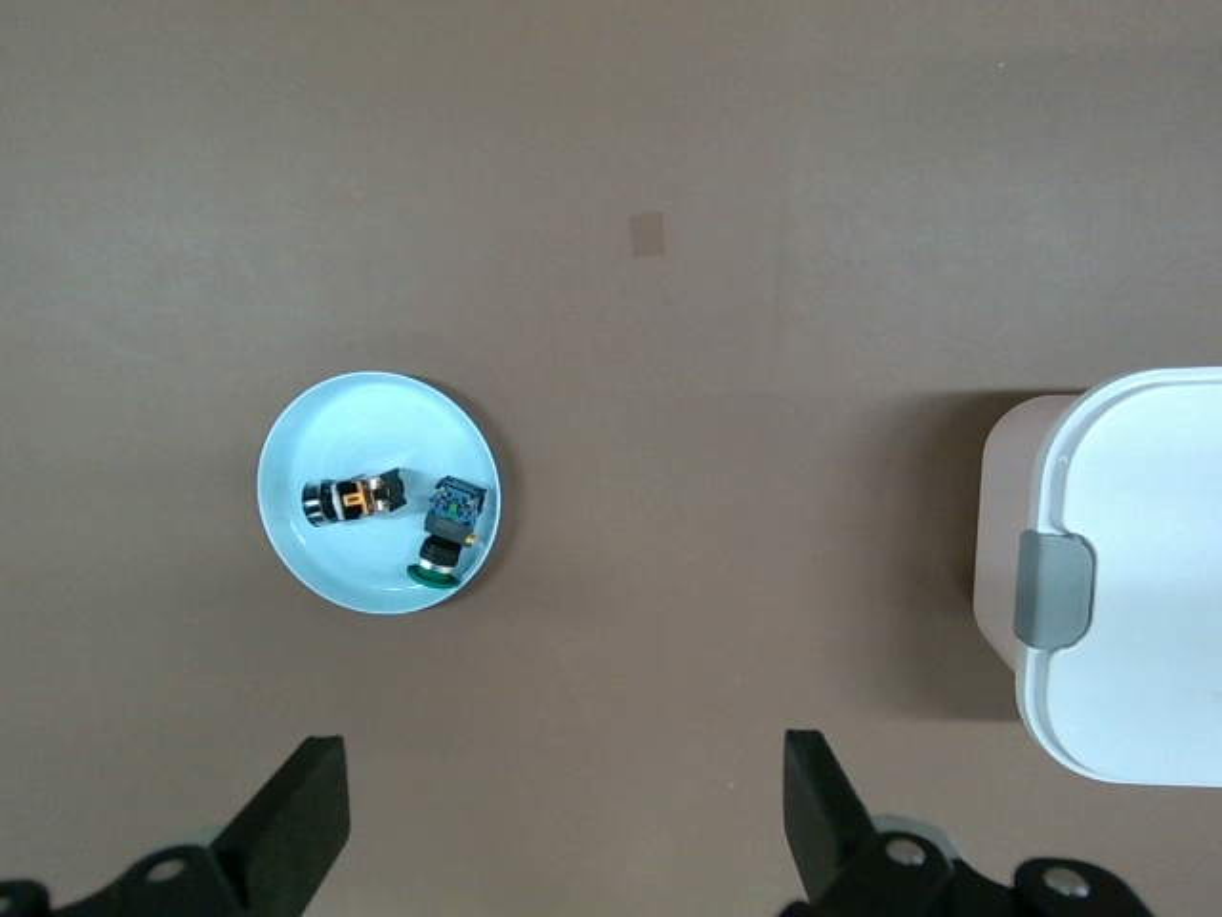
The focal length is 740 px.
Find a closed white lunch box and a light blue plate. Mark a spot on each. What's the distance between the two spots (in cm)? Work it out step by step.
Closed white lunch box: pixel (1146, 574), depth: about 40.1 cm
Light blue plate: pixel (361, 421), depth: about 55.7 cm
Gap across the image: about 49.1 cm
Depth gap = 55.7 - 40.1 = 15.6 cm
Total distance = sqrt(gap across the image^2 + depth gap^2) = sqrt(49.1^2 + 15.6^2) = 51.5 cm
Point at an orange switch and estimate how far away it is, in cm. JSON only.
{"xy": [354, 499], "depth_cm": 53.1}
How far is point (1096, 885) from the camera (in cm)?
9.3
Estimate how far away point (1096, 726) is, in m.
0.414
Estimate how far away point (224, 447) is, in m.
0.568
